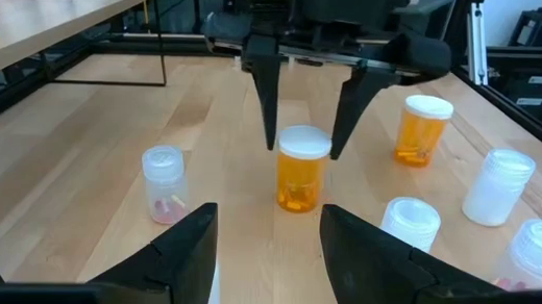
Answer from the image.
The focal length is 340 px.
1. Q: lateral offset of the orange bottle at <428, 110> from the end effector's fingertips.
right 17.6 cm
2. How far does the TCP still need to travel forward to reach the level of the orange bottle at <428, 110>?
about 23.5 cm
